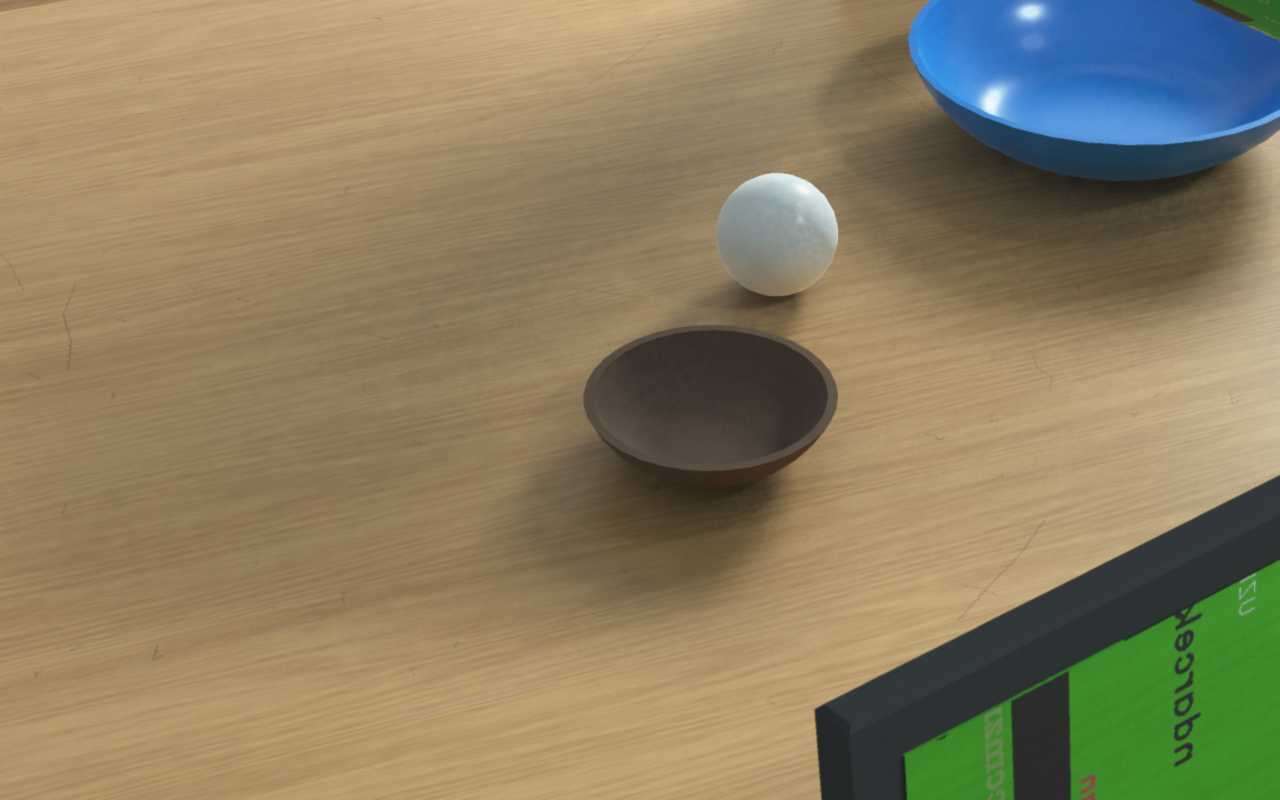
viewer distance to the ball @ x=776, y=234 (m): 0.795
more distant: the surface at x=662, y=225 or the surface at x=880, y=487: surface at x=662, y=225
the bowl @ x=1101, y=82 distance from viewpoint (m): 0.928
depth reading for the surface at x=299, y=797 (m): 0.636
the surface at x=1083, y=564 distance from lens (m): 0.704
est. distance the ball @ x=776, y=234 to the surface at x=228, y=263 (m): 0.190
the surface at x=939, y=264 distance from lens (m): 0.835
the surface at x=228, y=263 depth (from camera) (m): 0.848
